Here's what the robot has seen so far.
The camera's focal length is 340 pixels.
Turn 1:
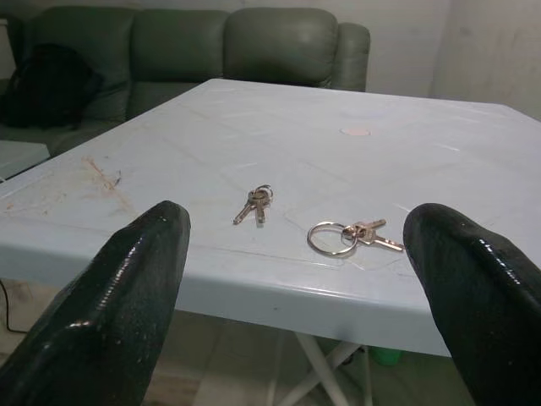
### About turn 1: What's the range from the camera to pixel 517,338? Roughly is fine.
Somewhere near 0.06 m.

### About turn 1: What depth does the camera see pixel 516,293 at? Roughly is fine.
Somewhere near 0.06 m.

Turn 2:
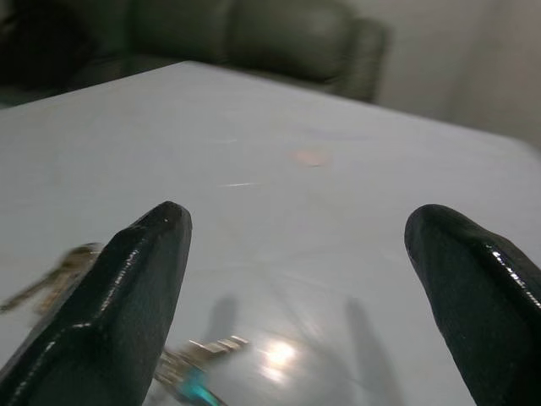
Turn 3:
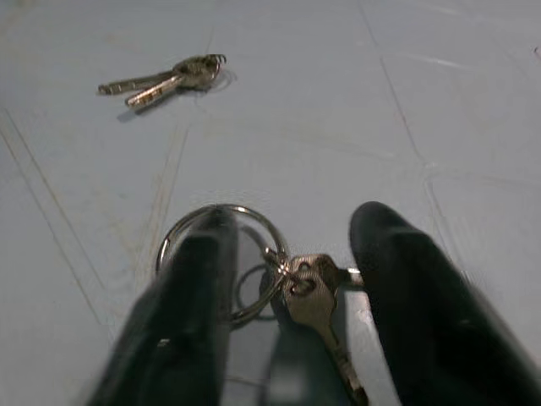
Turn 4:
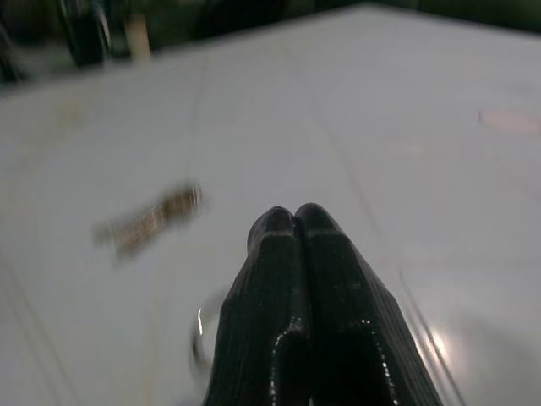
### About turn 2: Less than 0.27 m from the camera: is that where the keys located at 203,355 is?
Yep

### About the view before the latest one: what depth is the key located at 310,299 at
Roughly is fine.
The camera is 0.11 m from the key located at 310,299.

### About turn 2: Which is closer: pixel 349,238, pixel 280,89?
Pixel 349,238 is nearer.

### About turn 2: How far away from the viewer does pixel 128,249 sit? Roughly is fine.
Depth: 0.07 m.

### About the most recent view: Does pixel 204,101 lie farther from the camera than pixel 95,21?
Nope

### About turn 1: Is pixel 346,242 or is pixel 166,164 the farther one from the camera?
That would be pixel 166,164.

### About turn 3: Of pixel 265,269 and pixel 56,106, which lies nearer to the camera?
I'd say pixel 265,269.

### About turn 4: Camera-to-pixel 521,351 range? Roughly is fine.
Looks like 0.13 m.

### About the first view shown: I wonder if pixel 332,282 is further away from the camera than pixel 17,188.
Nope

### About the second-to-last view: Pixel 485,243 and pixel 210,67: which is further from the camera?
It's pixel 210,67.

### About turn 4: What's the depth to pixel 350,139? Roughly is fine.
Estimated at 0.27 m.

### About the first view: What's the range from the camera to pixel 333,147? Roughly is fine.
Approximately 0.49 m.

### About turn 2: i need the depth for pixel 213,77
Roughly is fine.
0.89 m.

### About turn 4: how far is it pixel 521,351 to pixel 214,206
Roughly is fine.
~0.16 m

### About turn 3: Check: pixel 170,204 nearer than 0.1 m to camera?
Nope

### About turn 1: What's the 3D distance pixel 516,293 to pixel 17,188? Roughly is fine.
About 0.42 m apart.

